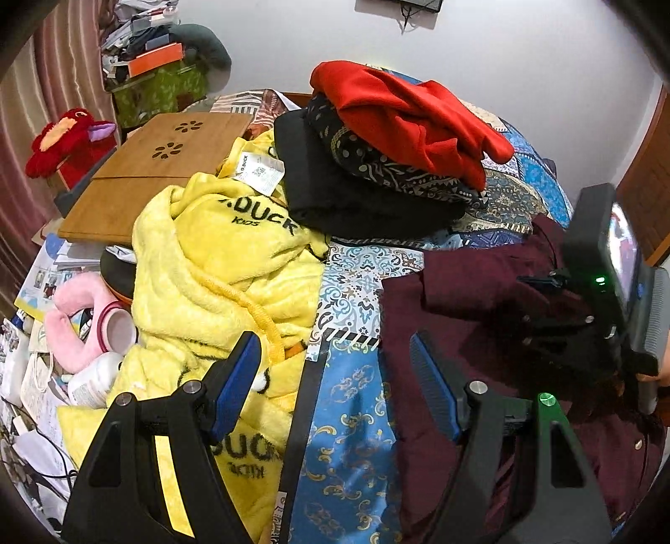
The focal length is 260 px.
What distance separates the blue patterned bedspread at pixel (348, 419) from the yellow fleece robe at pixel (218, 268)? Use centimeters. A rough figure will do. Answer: 18
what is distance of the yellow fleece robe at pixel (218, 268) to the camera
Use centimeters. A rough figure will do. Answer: 22
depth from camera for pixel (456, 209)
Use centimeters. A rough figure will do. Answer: 32
